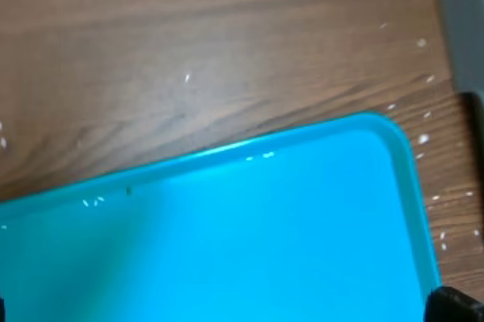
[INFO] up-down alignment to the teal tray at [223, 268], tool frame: 195 mm down
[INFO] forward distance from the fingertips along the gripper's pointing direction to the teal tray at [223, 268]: 231 mm
